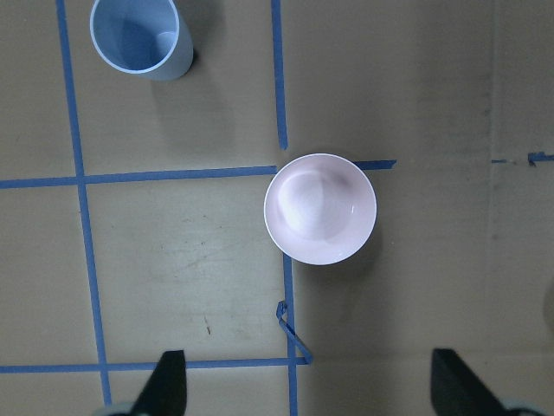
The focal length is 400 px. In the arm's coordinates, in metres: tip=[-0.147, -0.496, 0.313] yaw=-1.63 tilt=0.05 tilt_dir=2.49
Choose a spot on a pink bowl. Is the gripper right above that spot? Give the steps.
Pink bowl: at (320, 208)
Spot straight below the gripper: (297, 218)
Gap right in the picture ≈ 0.026 m
Gap up in the picture ≈ 0.013 m
Picture right, in the arm's axes = (cos(yaw), sin(yaw)) = (cos(-1.63), sin(-1.63)) = (-0.059, -0.998)
Picture up, in the arm's axes = (-sin(yaw), cos(yaw)) = (0.998, -0.059)
Move = gap right × picture right + gap up × picture up = 0.026 × (-0.059, -0.998) + 0.013 × (0.998, -0.059) = (0.011, -0.027) m
Goal = tip + move = (-0.147, -0.496) + (0.011, -0.027) = (-0.136, -0.523) m
Distance to move = √(0.011² + (-0.027)²) = 0.029 m
Lined up (within 0.02 m)? 0.029 ≥ 0.02, so no
